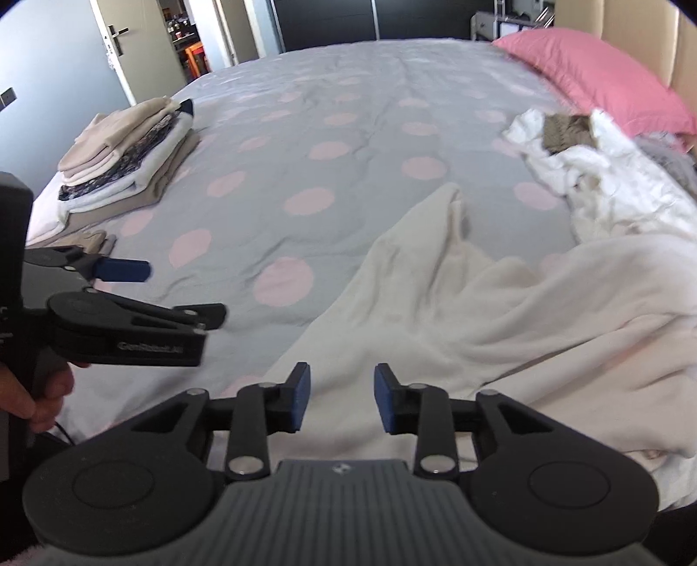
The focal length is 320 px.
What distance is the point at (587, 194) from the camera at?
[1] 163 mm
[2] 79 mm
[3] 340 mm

[3] 340 mm

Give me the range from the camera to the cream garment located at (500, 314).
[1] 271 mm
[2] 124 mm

[1] 271 mm

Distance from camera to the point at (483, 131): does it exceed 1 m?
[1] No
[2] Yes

[1] No

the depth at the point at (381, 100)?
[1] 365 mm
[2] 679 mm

[2] 679 mm

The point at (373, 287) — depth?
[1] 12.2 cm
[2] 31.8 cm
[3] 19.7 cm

[2] 31.8 cm

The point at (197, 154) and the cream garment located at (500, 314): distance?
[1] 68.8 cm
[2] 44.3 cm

[1] 68.8 cm

